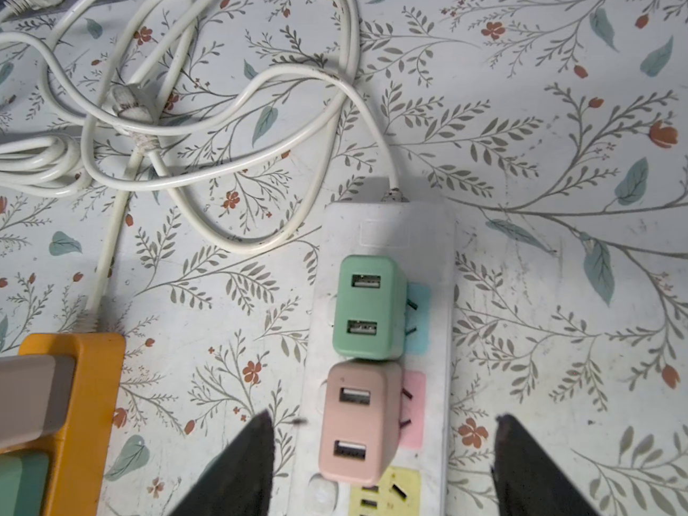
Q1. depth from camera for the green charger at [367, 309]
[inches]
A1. About 6 in.

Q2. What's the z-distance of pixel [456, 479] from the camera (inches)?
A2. About 8 in.

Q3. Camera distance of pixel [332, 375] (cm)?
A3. About 15 cm.

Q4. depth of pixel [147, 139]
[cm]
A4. About 27 cm.

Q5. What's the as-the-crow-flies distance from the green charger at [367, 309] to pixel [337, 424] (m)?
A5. About 0.04 m.

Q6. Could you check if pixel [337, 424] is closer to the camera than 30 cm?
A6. Yes.

